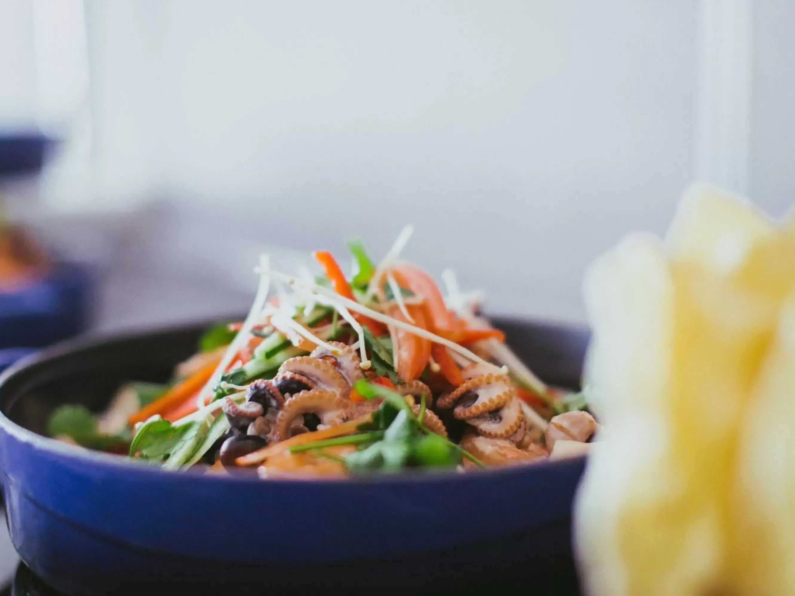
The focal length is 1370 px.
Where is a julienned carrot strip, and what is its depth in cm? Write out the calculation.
Location: (302, 440)
Endpoints: (236, 462), (372, 417)
Size in the image = sqrt((372 - 236)^2 + (462 - 417)^2) = 143 px
Real size: about 5.4 cm
Depth = focal length * real size / size in the image = 1370 * 5.4 / 143 = 51.7 cm
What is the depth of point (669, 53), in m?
0.858
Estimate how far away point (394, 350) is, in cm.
57.3
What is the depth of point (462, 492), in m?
0.442
